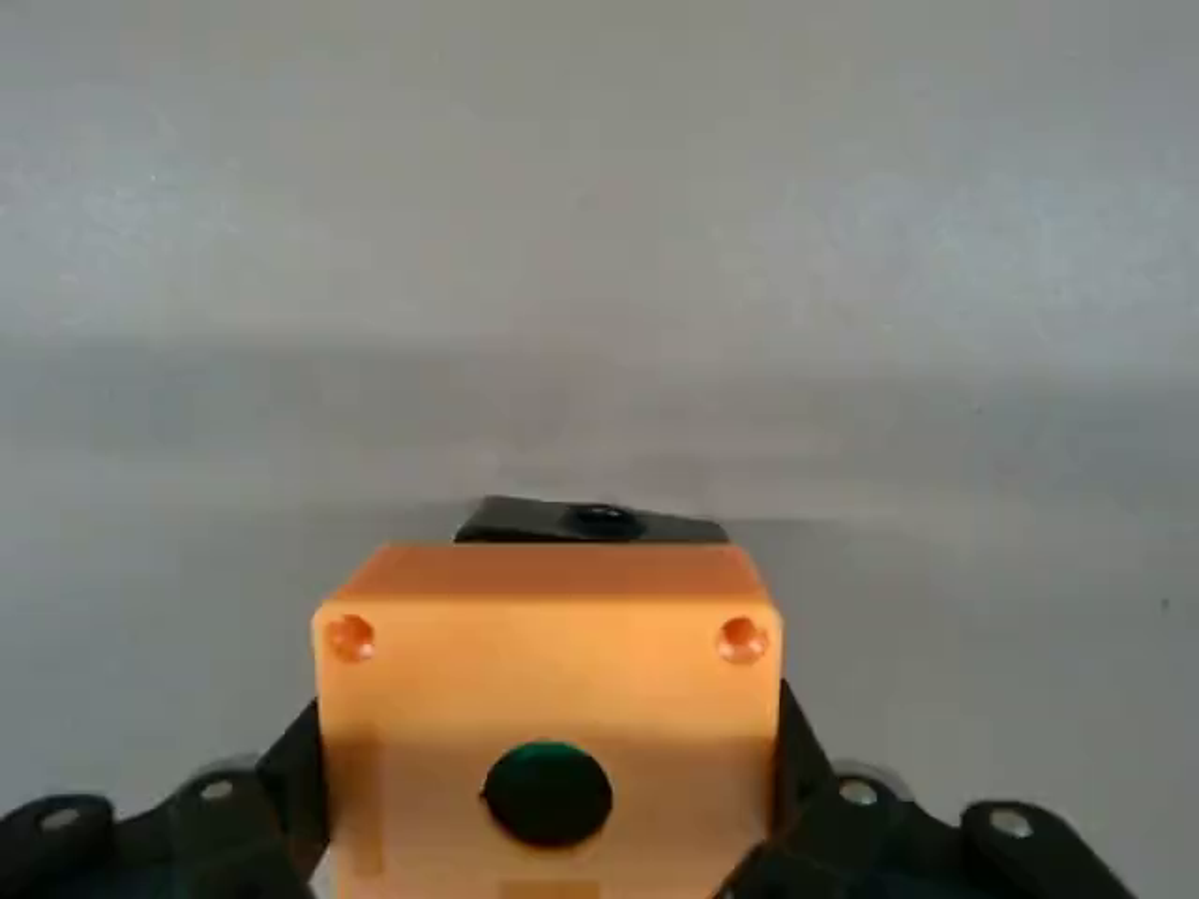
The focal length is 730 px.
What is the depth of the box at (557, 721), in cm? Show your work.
Physical span: about 7.4 cm
Edge pixels: (321, 721), (776, 721)
Span in the image = 776 - 321 = 455 px
Distance from the camera = focal length * physical span / span in the image = 730 * 7.4 / 455 = 11.9 cm
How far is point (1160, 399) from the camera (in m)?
0.196
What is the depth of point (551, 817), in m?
0.121
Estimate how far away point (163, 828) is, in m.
0.099
